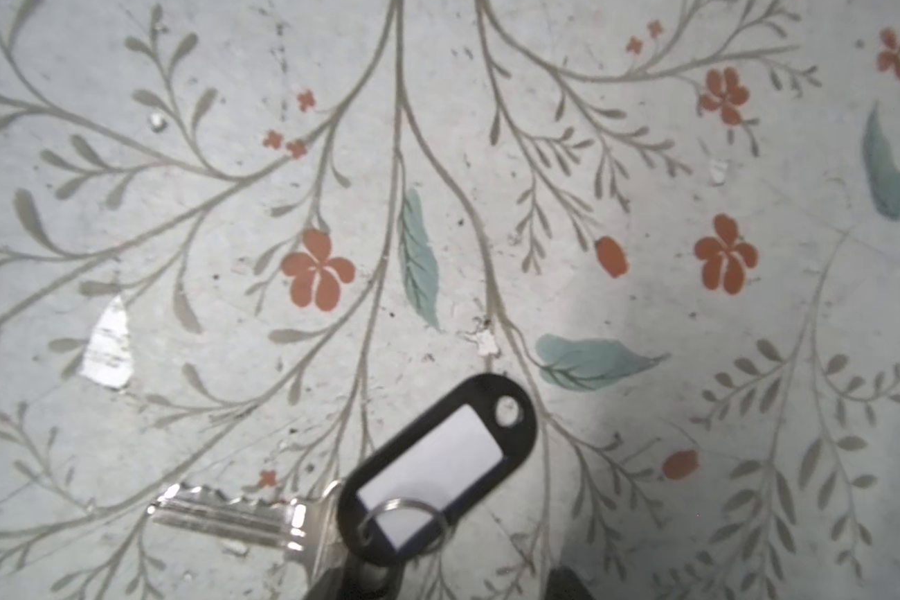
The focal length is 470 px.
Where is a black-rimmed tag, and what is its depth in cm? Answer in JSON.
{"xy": [434, 470], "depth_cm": 10.1}
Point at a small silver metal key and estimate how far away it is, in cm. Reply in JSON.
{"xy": [291, 525], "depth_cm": 10.0}
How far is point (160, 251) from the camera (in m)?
0.097
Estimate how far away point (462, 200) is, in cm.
10.5
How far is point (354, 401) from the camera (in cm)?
10.2
